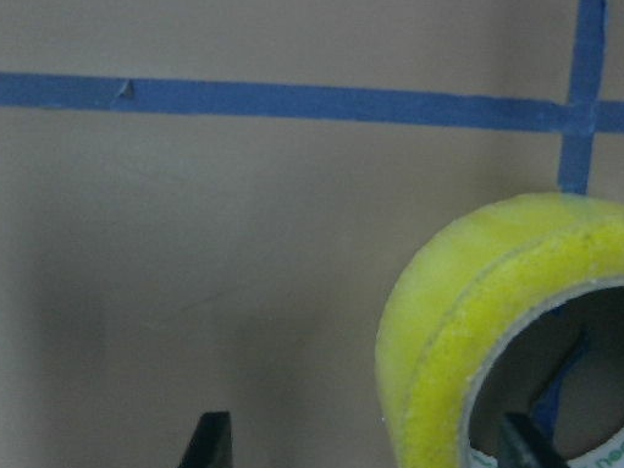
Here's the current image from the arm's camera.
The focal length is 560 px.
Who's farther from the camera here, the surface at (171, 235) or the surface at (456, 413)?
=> The surface at (171, 235) is deeper.
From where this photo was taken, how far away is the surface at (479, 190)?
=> 17.5 centimetres or so.
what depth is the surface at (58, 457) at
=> Around 18.9 centimetres.
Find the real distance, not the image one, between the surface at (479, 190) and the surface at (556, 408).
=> approx 8.0 centimetres
